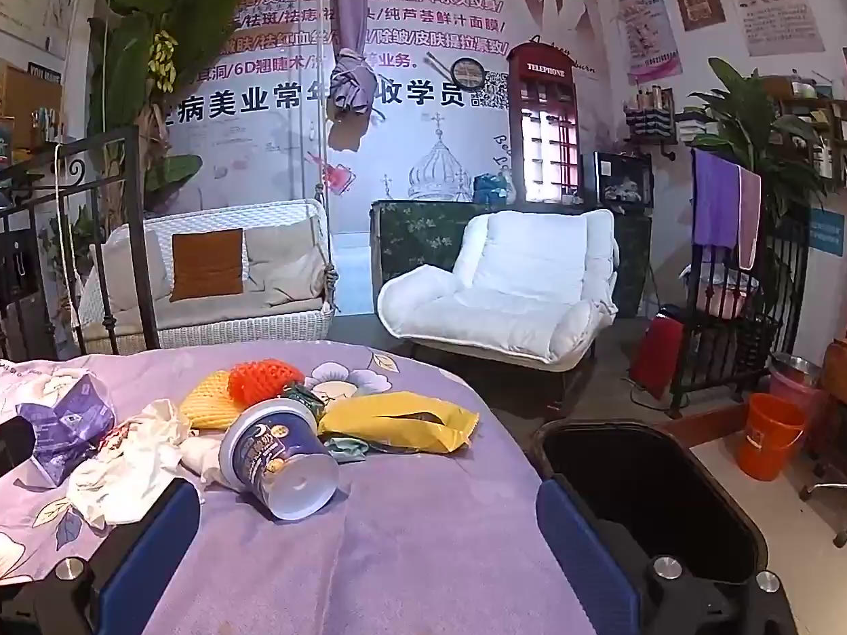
Measured from the camera, the closer of the dark bin and the yellow wrapper at (x=441, y=427) is the yellow wrapper.
The width of the yellow wrapper at (x=441, y=427) is two inches.
In the real scene, the yellow wrapper at (x=441, y=427) and the dark bin at (x=633, y=475) are separated by twelve inches, point to point.
Taking its longest dimension, the yellow wrapper at (x=441, y=427) measures about six inches.
